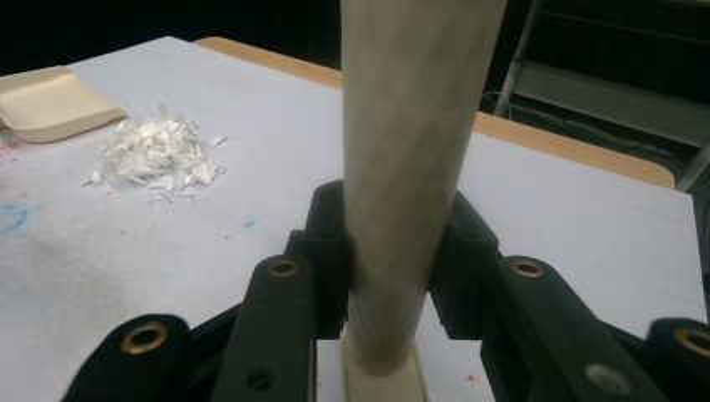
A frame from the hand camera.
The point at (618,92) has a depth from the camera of 1400 millimeters.
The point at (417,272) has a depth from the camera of 86 millimeters.
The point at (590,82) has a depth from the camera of 1439 millimeters.
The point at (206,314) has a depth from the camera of 240 millimeters.
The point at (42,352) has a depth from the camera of 216 millimeters.
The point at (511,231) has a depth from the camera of 314 millimeters.
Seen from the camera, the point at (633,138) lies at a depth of 1634 millimeters.
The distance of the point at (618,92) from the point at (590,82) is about 107 millimeters.
